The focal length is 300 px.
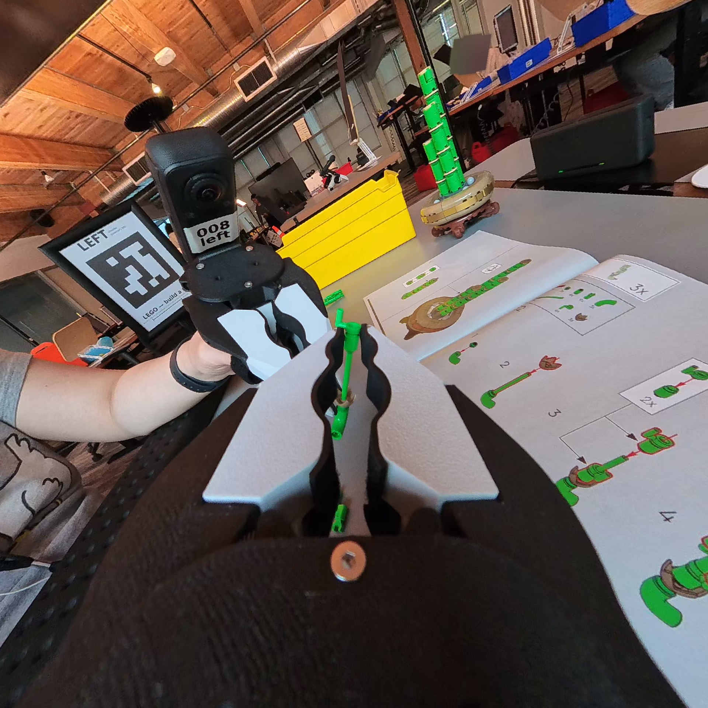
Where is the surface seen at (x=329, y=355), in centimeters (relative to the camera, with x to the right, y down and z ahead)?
(-0.9, 0.0, 11.2)

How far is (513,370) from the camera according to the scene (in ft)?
0.615

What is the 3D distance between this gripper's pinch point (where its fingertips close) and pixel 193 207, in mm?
130

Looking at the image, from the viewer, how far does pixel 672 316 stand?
161 mm

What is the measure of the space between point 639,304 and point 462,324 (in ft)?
0.350

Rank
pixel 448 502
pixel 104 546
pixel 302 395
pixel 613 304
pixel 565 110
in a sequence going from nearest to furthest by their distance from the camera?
1. pixel 448 502
2. pixel 302 395
3. pixel 613 304
4. pixel 104 546
5. pixel 565 110

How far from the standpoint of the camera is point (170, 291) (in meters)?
0.881

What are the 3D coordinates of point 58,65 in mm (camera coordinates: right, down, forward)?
(-3432, -3351, 3454)

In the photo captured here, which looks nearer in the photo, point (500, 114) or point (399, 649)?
point (399, 649)

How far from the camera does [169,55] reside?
3.818m

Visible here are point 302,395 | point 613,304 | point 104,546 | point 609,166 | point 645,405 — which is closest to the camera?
point 302,395

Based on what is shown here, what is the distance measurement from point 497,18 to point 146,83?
4942 millimetres

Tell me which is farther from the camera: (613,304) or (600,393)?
(613,304)

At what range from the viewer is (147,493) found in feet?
0.213

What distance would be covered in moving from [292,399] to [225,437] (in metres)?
0.021

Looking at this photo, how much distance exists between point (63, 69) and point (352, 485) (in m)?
5.929

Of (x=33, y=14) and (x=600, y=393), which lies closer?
(x=600, y=393)

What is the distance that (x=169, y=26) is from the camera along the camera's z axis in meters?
3.888

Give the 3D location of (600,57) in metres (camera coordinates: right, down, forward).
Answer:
(1.308, -1.572, 1.574)

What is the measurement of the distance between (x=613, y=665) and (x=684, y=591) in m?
0.089

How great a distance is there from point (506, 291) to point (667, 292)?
9.5 centimetres

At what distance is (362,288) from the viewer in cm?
46.2

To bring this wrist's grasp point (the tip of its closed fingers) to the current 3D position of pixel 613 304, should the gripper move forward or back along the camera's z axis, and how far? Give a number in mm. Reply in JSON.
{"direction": "forward", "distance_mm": 28}

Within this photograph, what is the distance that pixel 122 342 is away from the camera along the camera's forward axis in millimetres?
2612

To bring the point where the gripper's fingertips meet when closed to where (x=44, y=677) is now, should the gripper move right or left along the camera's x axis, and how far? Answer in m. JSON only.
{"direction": "left", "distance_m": 0.042}

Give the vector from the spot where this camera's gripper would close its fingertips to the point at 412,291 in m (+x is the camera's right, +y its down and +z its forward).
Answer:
(0.072, -0.062, 0.204)

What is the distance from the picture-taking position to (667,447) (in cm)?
12.2
